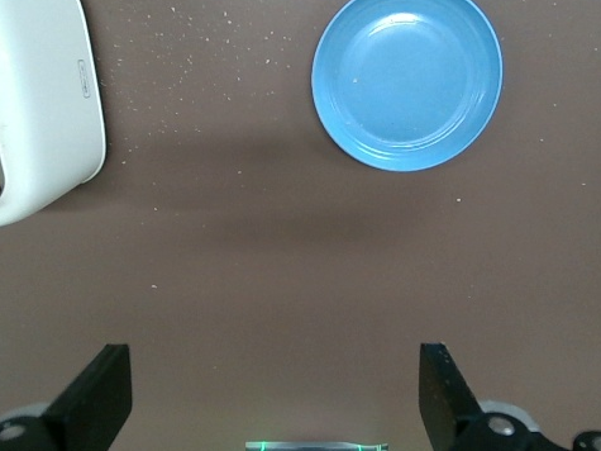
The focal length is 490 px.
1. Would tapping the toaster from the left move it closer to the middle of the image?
Yes.
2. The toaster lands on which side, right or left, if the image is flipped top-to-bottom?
Left.
